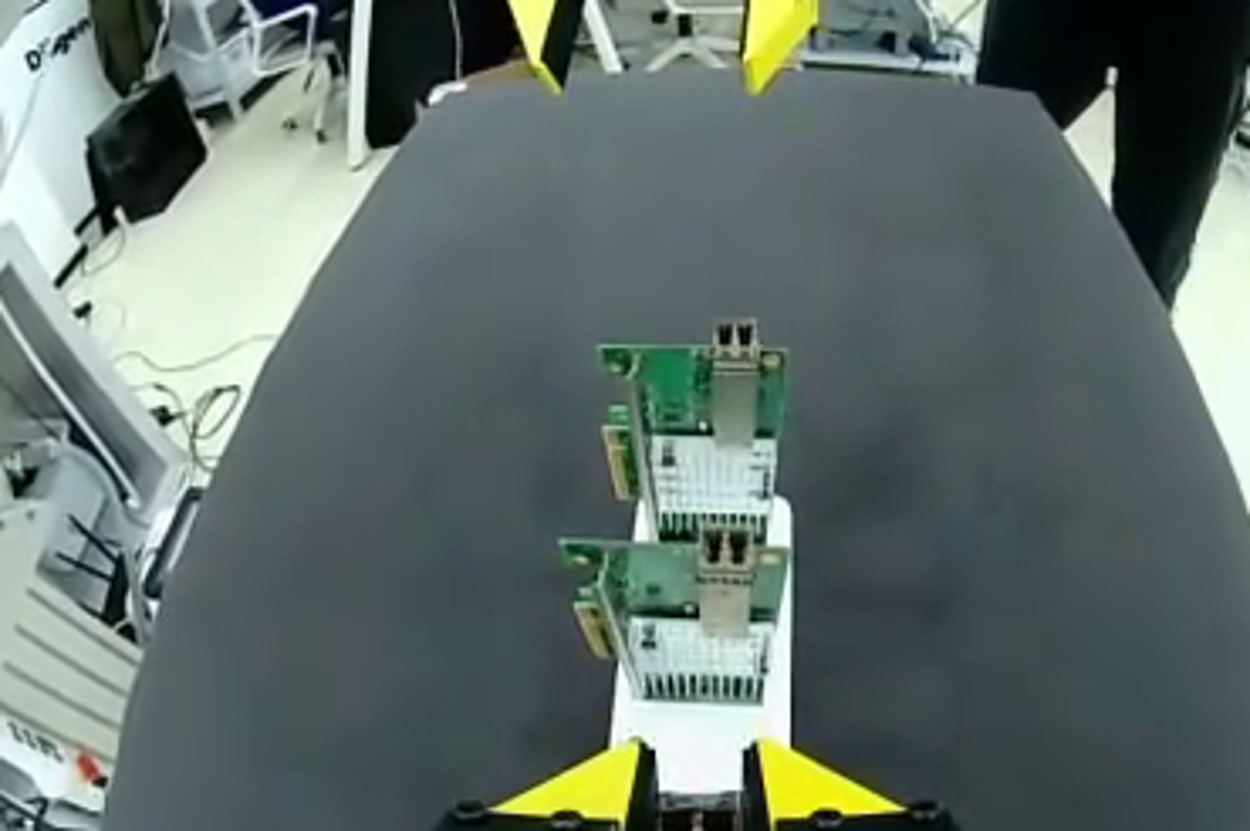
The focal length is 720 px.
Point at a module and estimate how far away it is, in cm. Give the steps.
Position in the image: (690, 444)
Opposite edges: (603, 430), (782, 430)
Span in the image = 782 − 603 = 179 px
Actual span ≈ 6.8 cm
Distance from the camera = focal length × actual span ÷ span in the image = 720 × 6.8 ÷ 179 = 27.4 cm
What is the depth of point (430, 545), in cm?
36.8
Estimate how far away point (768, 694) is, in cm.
31.4
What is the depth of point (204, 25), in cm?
214.1
